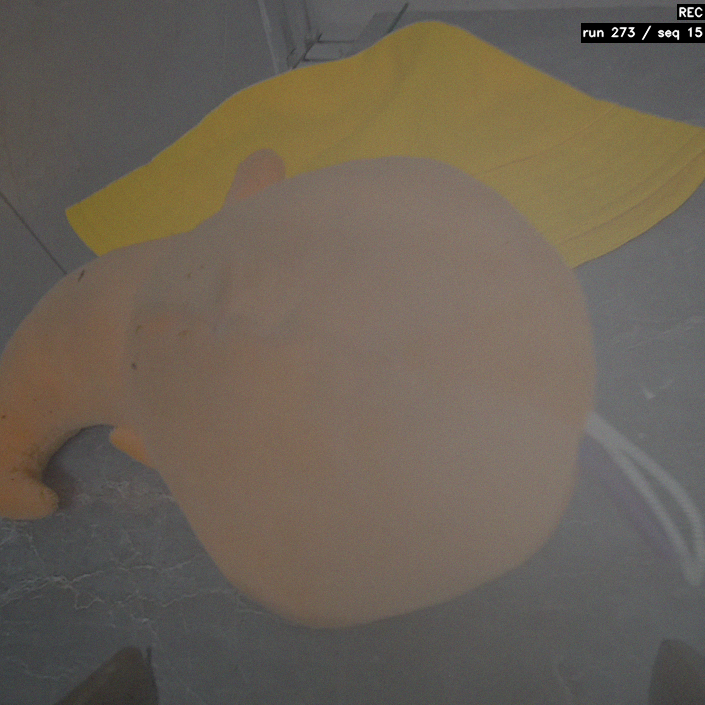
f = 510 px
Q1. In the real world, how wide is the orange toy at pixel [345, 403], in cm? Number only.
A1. 9.7

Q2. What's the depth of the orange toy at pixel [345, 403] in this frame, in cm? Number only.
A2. 9.1

